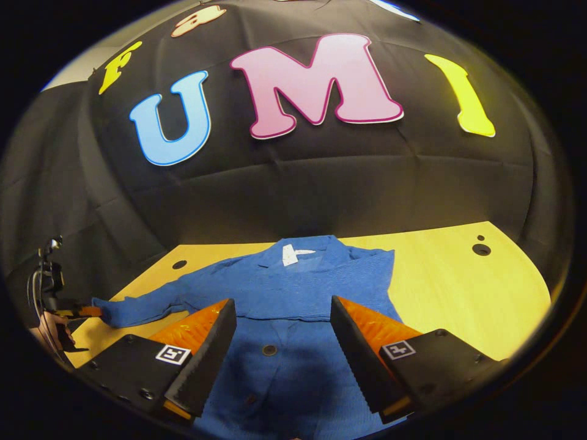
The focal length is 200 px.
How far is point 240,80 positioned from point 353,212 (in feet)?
1.528

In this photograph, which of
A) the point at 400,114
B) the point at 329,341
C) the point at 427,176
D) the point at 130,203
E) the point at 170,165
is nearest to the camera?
the point at 329,341

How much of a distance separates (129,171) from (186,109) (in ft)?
1.172

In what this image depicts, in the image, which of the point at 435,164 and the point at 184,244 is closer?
the point at 435,164

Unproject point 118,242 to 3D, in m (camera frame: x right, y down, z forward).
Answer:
(-0.720, 0.103, 0.567)

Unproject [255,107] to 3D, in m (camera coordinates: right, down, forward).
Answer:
(-0.081, -0.293, 0.372)

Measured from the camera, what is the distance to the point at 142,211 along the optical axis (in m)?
0.609

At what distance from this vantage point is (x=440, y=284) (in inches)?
9.63

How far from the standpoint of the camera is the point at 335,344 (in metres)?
0.194

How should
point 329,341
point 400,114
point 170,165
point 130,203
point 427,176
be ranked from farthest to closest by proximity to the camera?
point 130,203, point 170,165, point 427,176, point 400,114, point 329,341

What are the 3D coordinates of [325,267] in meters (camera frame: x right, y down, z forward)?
(0.068, 0.111, 0.394)

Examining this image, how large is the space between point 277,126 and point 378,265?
15.34 inches

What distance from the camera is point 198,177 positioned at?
1.619ft

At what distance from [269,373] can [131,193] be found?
0.790m

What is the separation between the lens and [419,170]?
1.215 ft

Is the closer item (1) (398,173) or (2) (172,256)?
(1) (398,173)

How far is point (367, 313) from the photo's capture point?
0.358 ft

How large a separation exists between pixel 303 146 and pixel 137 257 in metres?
0.824

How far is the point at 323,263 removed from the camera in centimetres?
40.6

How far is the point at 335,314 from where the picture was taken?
0.127 m

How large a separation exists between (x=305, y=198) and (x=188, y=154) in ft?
1.149

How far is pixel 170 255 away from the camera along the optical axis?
61.9cm

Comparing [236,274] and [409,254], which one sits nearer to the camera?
[409,254]
